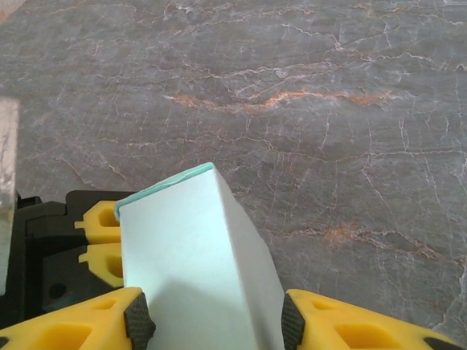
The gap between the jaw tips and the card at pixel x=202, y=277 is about 0.9cm.
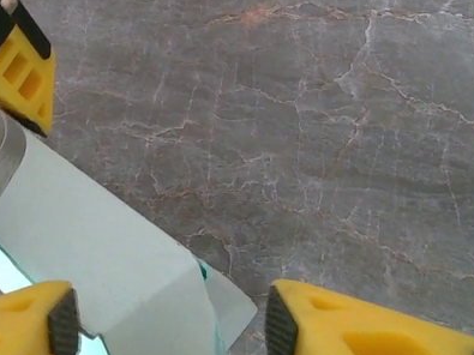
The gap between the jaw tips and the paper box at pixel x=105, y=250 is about 3.4cm.
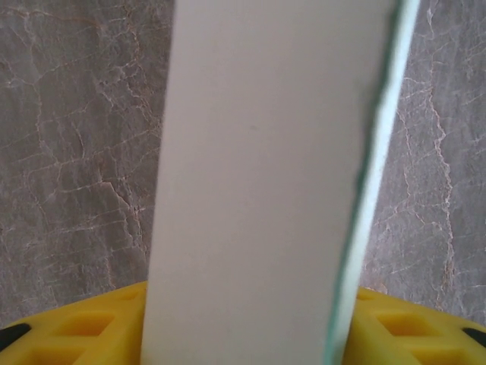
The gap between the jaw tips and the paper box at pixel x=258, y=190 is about 4.8cm.
